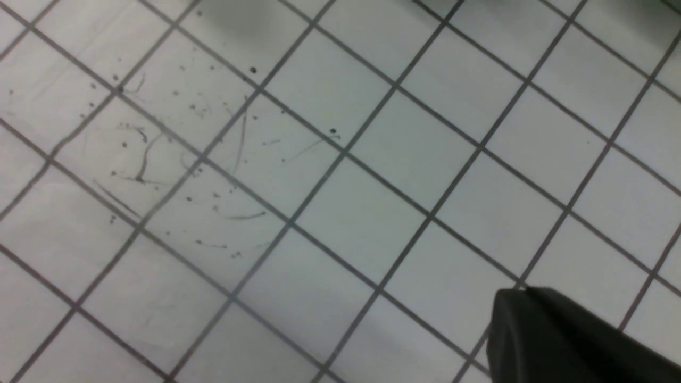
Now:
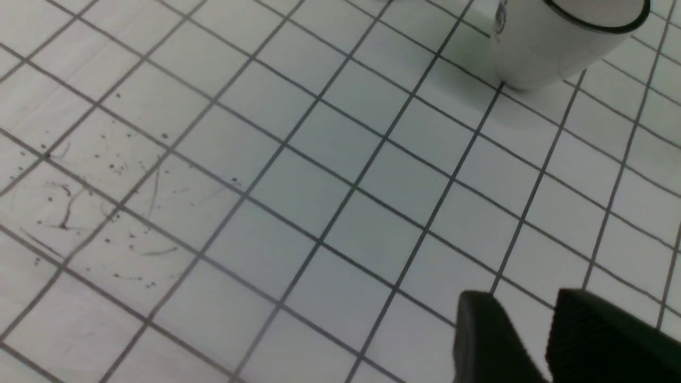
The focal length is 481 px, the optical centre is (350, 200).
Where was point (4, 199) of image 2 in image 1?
[75, 141]
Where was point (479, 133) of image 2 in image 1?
[653, 80]
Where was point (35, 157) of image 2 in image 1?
[107, 91]
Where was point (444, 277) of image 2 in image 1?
[584, 273]
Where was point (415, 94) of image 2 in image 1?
[573, 20]
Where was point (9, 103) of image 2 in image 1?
[75, 21]
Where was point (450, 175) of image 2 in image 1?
[607, 138]
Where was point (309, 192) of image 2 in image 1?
[423, 152]
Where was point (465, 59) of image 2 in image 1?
out of view
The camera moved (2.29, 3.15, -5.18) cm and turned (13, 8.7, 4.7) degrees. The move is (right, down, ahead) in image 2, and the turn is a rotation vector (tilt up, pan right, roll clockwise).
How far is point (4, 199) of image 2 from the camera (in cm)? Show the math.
Same point in image 1: (75, 141)
Lens distortion: small
Corrected for the turn = (75, 141) rotated by (-13, -8.7, -4.7) degrees = (-33, 279)
Parallax in y = 279 - 199 = 80 px
Pixels from centre = 279 - 200 = 79 px
Depth = (focal length * move down - pixels from centre * move ahead) / parallax = (481 * 3.15 - 79 * (-5.18)) / 80 = (1515.15 - (-409.22)) / 80 = 1924.37 / 80 = 24.1 cm
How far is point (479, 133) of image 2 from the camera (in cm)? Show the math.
Same point in image 1: (653, 80)
Lens distortion: small
Corrected for the turn = (653, 80) rotated by (-13, -8.7, -4.7) degrees = (546, 177)
Parallax in x = 546 - 479 = 67 px
Pixels from centre = 546 - 350 = 196 px
Depth = (focal length * move right - pixels from centre * move ahead) / parallax = (481 * 2.29 - 196 * (-5.18)) / 67 = (1101.49 - (-1015.28)) / 67 = 2116.77 / 67 = 31.6 cm
